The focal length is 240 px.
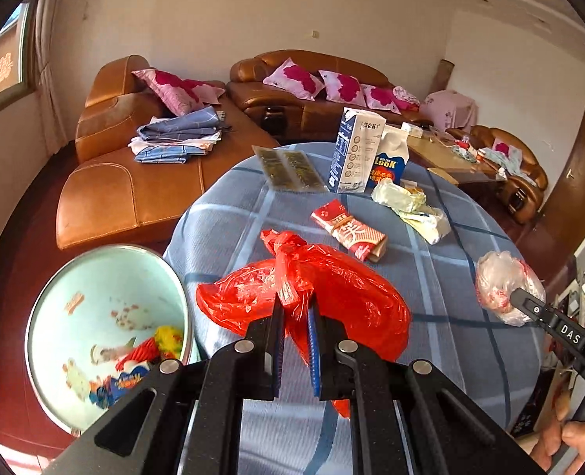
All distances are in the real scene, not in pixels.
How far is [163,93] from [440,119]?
3463 millimetres

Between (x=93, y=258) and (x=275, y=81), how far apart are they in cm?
212.6

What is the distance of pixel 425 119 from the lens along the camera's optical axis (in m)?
2.37

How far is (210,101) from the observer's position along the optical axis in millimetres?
1466

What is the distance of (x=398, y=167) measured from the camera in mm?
373

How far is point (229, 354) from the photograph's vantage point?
7.2 centimetres

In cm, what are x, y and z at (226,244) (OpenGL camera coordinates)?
(-6.9, -0.8, -24.7)

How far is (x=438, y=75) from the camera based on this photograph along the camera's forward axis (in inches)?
115.73

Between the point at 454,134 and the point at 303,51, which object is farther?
the point at 454,134

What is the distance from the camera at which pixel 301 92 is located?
72.27 inches

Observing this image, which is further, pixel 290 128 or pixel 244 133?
pixel 290 128

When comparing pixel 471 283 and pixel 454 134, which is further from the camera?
pixel 454 134

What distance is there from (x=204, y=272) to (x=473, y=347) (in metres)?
0.30

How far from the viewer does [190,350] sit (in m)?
0.17

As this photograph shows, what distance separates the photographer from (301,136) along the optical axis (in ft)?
6.21

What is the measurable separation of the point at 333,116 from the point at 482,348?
2002mm

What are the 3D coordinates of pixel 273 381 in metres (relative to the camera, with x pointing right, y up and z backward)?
(-0.006, -0.046, -0.067)

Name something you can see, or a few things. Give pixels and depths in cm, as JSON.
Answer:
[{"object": "red packet", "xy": [349, 229], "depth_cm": 28.1}, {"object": "blue checked table", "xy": [231, 217], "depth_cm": 27.7}, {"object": "knotted red plastic bag", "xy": [333, 292], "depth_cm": 12.2}, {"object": "pale green trash bin", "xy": [110, 296], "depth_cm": 26.5}, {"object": "crumpled pale wrapper", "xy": [407, 206], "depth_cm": 32.4}]
